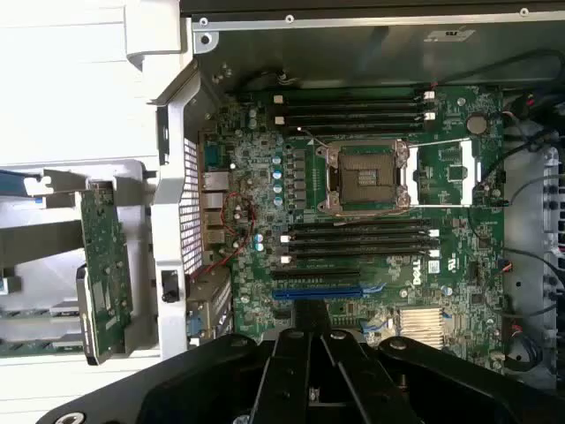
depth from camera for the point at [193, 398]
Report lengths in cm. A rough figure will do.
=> The camera is 9 centimeters from the point at [193, 398].
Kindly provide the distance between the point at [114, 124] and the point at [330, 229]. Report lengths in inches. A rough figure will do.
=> About 10 inches apart.
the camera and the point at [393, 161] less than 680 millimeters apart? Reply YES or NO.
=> YES
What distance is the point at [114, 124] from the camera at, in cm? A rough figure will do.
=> The depth is 38 centimeters.
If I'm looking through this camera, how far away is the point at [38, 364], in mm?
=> I'd estimate 386 millimeters.
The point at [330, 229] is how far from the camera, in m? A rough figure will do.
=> Close to 0.36 meters.
